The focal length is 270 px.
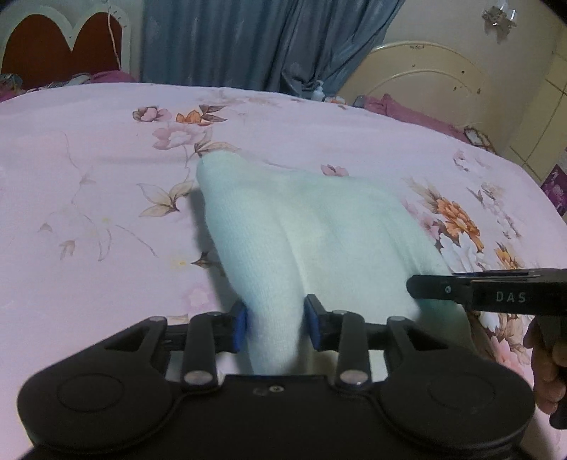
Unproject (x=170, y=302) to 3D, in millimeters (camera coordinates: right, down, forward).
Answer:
(-73, 43, 166)

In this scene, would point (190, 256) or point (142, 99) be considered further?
point (142, 99)

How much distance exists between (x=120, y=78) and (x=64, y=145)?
1314 millimetres

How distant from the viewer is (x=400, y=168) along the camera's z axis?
14.45 inches

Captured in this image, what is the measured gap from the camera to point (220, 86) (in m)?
1.303

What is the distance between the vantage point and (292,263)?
0.156 meters

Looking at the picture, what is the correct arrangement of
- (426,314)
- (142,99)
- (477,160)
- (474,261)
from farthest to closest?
(477,160)
(142,99)
(474,261)
(426,314)

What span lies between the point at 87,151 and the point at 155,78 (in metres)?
1.333

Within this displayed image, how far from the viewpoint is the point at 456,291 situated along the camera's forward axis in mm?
143

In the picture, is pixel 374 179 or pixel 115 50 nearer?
pixel 374 179

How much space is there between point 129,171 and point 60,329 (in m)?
0.170

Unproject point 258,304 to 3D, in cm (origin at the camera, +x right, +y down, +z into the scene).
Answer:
(-1.0, 3.4, 13.8)

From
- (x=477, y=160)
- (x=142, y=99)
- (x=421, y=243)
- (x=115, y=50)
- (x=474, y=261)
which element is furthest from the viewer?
(x=115, y=50)

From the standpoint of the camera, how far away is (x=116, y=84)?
370mm

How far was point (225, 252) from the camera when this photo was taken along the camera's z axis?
16.1cm

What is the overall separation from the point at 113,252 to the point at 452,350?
21.6 cm

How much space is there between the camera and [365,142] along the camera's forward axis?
0.392 meters

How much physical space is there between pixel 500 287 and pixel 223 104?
39.8 centimetres

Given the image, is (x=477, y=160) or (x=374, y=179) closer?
(x=374, y=179)

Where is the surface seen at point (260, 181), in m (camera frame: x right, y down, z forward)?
(-0.012, -0.044, 0.194)

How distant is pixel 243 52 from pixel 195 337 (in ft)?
5.006

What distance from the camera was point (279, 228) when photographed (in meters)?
0.168

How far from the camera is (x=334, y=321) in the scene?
0.107 metres
